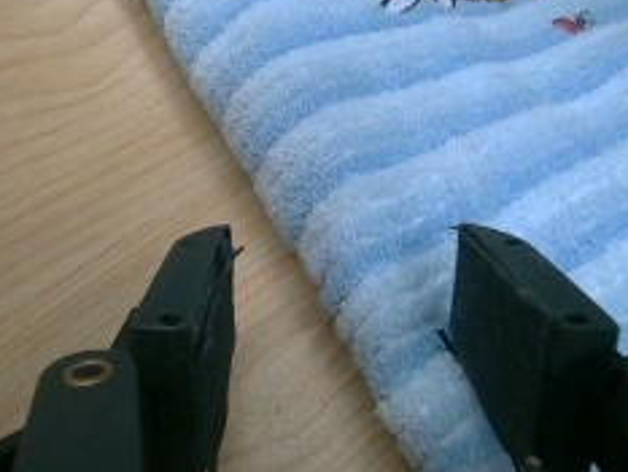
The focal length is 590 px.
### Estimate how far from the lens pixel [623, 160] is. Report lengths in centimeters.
13.7 centimeters

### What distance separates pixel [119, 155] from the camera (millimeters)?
144 millimeters

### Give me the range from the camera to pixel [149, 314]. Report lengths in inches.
2.9 inches

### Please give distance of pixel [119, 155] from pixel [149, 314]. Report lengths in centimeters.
8.2 centimeters

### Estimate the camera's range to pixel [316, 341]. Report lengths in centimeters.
12.2 centimeters

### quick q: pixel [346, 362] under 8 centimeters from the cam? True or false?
false

